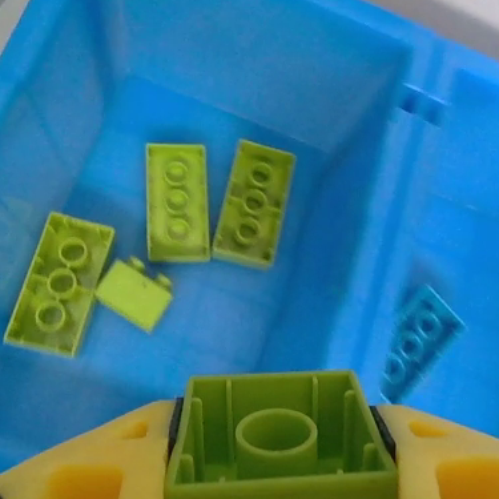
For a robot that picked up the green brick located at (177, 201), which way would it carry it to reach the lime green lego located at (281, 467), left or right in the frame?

right

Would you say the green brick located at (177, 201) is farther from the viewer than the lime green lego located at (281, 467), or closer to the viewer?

farther

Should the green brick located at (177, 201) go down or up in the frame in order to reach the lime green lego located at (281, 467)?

down

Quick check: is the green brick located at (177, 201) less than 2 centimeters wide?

no

